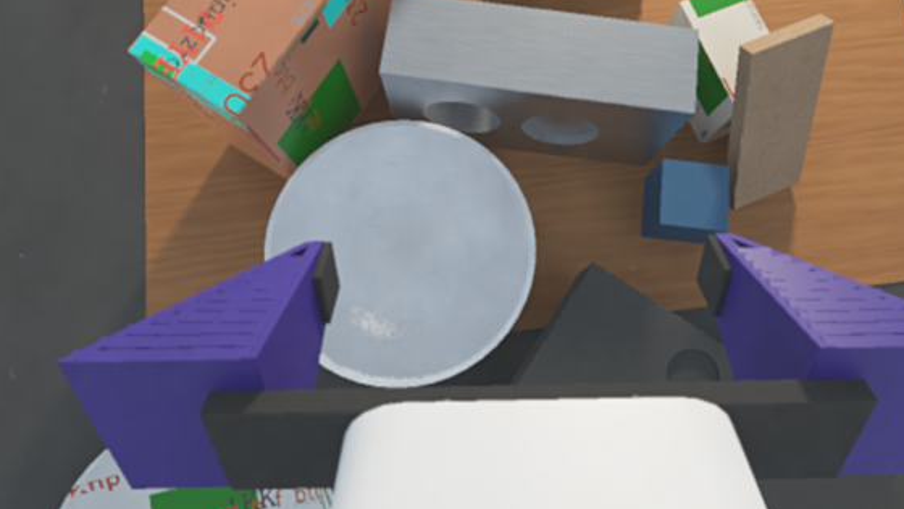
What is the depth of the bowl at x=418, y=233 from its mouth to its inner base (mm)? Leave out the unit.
42
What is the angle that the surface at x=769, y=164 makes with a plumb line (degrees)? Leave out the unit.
34
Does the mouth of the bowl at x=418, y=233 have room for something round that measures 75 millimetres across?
Yes
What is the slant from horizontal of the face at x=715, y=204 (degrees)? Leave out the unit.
0
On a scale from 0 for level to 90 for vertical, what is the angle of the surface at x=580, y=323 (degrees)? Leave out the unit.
0
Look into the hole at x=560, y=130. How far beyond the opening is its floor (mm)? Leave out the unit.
6
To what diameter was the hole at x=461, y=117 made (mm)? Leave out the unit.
46
